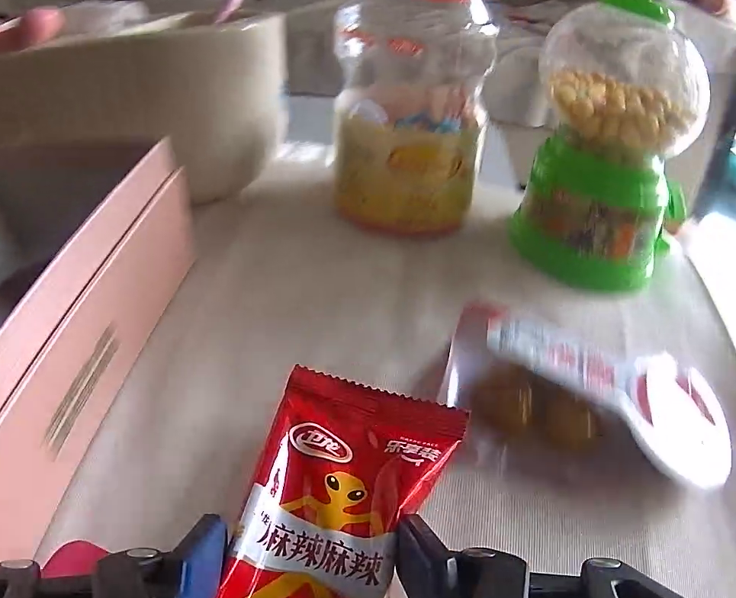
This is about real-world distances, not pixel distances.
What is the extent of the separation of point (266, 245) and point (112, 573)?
0.22m

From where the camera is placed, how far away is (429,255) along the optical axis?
0.941 ft

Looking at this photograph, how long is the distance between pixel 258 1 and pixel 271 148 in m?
1.49

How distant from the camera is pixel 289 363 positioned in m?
0.22

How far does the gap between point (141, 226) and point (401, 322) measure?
0.12 meters

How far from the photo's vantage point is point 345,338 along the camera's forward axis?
0.770 feet

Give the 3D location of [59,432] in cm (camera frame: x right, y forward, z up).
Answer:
(-9.8, 15.7, -4.0)

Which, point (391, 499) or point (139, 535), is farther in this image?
point (139, 535)

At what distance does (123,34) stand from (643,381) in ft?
0.94

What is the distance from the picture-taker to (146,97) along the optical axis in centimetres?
26.3

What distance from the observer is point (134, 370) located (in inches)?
8.33

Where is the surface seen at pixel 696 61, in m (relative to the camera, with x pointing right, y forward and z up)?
(0.162, 0.229, 0.123)

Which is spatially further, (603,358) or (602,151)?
(602,151)

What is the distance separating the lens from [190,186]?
29.8 cm

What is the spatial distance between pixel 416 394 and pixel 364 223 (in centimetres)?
11.8

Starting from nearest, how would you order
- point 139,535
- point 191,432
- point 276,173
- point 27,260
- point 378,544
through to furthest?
point 378,544, point 139,535, point 191,432, point 27,260, point 276,173

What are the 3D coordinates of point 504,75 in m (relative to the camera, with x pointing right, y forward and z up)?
(0.329, 1.258, 0.538)

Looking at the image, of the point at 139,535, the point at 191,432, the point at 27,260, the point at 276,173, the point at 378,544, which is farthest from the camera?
the point at 276,173

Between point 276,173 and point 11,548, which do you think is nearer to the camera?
point 11,548

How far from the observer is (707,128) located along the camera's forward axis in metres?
1.27

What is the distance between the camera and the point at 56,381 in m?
0.15

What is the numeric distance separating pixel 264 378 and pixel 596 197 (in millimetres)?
183

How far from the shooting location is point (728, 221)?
165.8cm
